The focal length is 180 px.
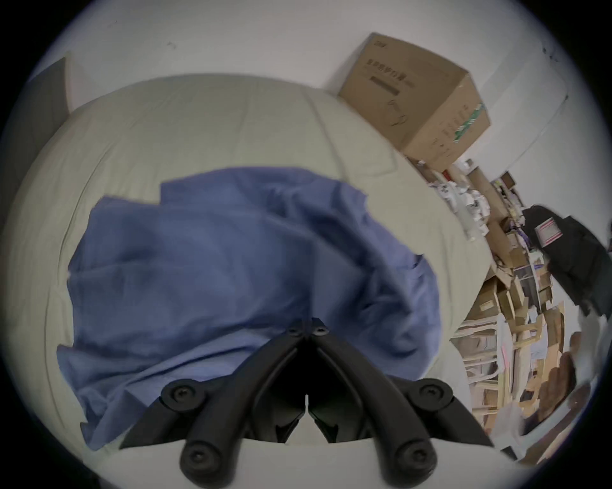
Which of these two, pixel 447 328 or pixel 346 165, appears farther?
pixel 346 165

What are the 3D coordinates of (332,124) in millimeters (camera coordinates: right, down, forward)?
(81, -376, 478)

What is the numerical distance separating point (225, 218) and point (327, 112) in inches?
23.32

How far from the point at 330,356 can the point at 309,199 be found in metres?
0.207

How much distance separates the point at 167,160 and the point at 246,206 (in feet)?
0.559

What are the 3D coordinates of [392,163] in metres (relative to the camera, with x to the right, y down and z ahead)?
(0.274, -0.263, 0.499)

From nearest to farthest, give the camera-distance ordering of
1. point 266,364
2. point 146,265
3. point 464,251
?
point 266,364 < point 146,265 < point 464,251

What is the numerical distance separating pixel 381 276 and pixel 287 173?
20.1 centimetres

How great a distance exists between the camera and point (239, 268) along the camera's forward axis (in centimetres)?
18.3

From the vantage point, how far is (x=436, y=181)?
66.9cm

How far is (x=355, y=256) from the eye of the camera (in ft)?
0.759

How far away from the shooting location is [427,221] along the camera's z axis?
411 millimetres

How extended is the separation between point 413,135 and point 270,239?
2.367 feet

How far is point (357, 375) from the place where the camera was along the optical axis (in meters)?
0.055

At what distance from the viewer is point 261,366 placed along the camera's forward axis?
0.061 meters

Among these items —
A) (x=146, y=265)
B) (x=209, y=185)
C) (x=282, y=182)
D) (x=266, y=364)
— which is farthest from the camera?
(x=282, y=182)

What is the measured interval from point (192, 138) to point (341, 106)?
0.722 meters

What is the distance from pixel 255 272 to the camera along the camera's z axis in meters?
0.187

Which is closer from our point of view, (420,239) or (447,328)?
(447,328)

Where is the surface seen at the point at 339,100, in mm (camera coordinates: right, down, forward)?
(177, -767, 748)

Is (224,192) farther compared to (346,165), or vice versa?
(346,165)

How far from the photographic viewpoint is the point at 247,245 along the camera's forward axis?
7.58 inches

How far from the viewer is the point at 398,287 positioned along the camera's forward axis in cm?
20.5
